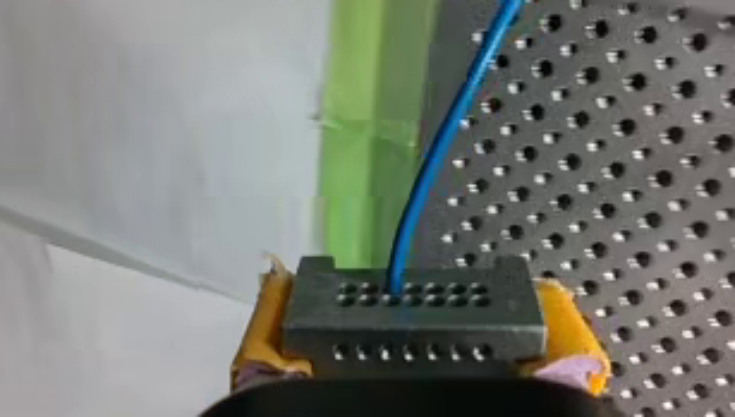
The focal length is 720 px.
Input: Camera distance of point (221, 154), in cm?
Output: about 39.4 cm
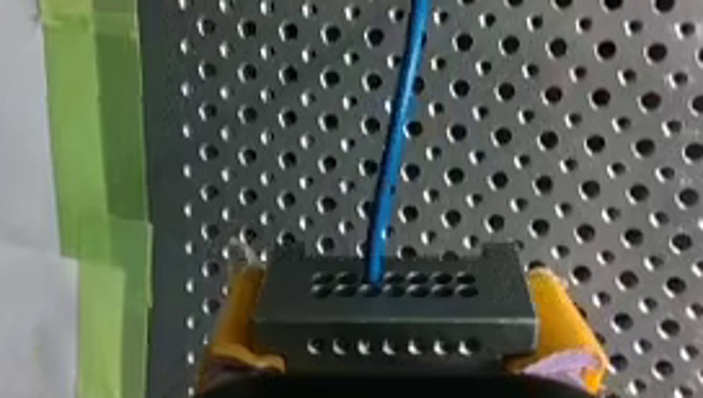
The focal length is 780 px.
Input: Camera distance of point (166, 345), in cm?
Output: about 41.6 cm
